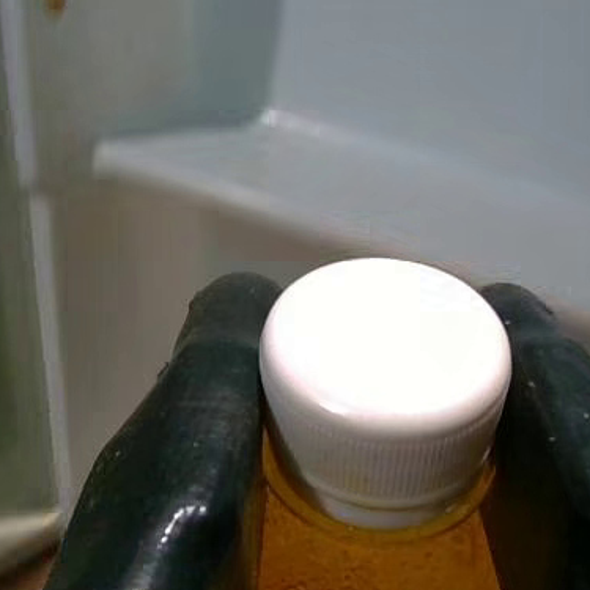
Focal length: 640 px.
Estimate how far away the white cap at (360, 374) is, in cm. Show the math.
Real span ≈ 2.6 cm
Opposite edges: (261, 345), (496, 416)
Span in the image = √((496 − 261)² + (416 − 345)²) = 245 px
Distance = focal length × real span / span in the image = 640 × 2.6 / 245 = 6.8 cm
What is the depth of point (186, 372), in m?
0.069
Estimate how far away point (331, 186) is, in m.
0.213
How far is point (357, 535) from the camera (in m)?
0.073
